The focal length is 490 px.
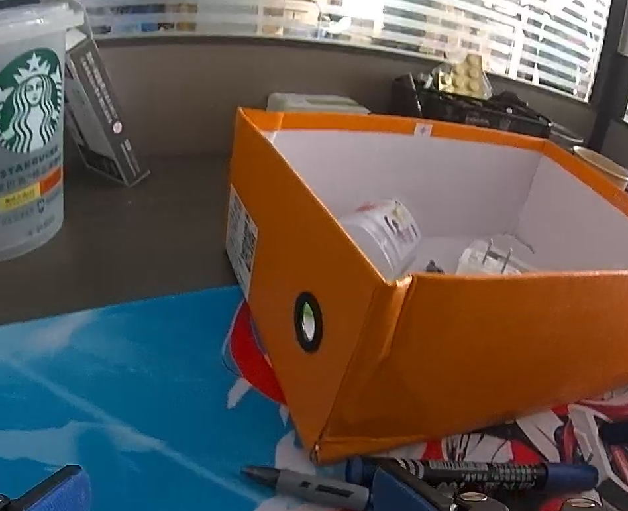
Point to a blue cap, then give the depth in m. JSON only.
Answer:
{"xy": [571, 476], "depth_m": 0.209}

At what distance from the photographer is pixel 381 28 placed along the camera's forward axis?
516 millimetres

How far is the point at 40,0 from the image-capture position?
37.2cm

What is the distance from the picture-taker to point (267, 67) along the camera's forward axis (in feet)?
1.606

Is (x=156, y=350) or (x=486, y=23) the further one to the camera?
(x=486, y=23)

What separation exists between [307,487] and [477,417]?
91mm

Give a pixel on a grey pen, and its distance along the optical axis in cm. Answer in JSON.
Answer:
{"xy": [312, 485], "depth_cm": 19.3}

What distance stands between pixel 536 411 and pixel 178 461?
0.196 metres

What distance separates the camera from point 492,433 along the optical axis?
0.243 metres

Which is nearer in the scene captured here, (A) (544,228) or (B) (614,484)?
(B) (614,484)

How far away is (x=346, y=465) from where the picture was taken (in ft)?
0.690

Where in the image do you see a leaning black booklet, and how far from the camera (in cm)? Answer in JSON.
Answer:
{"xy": [103, 113], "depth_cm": 36.9}

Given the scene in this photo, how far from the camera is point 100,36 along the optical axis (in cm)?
41.5

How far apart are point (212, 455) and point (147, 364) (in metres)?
0.067

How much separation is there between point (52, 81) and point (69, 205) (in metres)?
0.131

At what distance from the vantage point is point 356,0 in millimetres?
489

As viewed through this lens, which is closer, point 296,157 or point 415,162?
point 296,157

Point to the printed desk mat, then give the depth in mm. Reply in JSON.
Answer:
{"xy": [47, 397], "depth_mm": 212}

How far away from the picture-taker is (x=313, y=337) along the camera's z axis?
0.667ft

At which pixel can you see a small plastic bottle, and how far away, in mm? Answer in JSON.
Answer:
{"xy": [385, 228], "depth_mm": 308}

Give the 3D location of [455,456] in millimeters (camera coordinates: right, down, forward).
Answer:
(74, 97, 227)

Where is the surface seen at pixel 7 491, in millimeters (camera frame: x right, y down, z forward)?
(-130, 97, 163)

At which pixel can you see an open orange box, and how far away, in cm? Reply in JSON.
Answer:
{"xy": [517, 331], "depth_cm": 19.5}
